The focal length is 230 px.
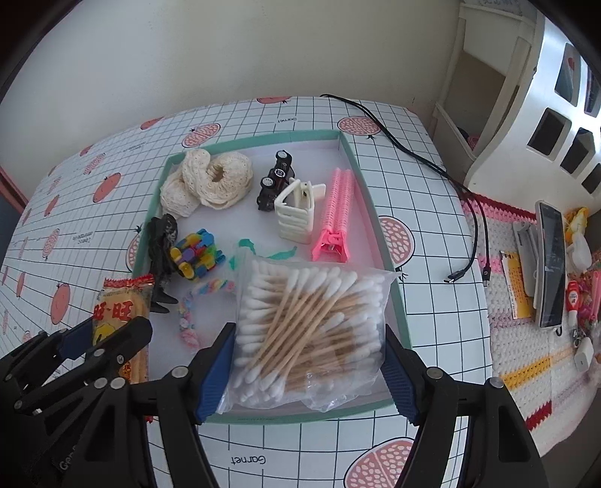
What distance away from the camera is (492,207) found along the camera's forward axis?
229 mm

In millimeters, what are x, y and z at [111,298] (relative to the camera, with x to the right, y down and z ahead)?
(-127, 23, 111)

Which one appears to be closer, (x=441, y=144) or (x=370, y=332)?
(x=370, y=332)

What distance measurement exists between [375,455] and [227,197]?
27.4cm

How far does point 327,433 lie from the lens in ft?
0.472

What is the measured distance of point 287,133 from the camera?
0.815 ft

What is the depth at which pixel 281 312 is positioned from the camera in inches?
4.08

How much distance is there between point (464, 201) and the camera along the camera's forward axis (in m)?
0.236

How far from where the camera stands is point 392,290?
6.67 inches

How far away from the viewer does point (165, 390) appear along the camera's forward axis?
61 millimetres

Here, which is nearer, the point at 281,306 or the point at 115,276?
the point at 281,306

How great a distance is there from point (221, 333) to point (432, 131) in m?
0.570

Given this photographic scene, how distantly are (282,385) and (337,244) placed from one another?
0.124 metres

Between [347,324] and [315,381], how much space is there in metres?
0.030

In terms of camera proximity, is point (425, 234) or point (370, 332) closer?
point (370, 332)

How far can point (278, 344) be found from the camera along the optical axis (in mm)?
98

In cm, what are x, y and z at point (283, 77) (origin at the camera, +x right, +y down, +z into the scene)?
(-4.5, -39.6, 37.1)
